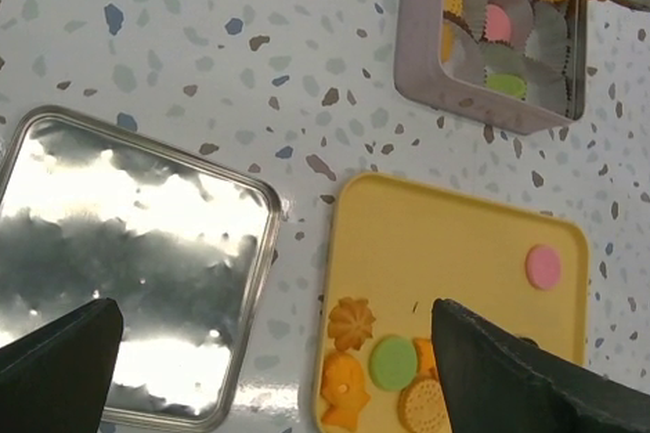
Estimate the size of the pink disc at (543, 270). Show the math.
Real size ≈ 4.4 cm
Edge pixels: (543, 245), (543, 289)
Size in the image = 289 − 245 = 44 px
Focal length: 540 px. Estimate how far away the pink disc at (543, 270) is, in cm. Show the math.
Distance from the camera = focal length × real size / size in the image = 540 × 4.4 / 44 = 54.0 cm
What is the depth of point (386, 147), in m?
0.468
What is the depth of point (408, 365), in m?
0.449
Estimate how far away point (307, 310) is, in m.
0.423
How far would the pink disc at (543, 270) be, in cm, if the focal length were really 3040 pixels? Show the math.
Distance from the camera = focal length × real size / size in the image = 3040 × 4.4 / 44 = 304.0 cm
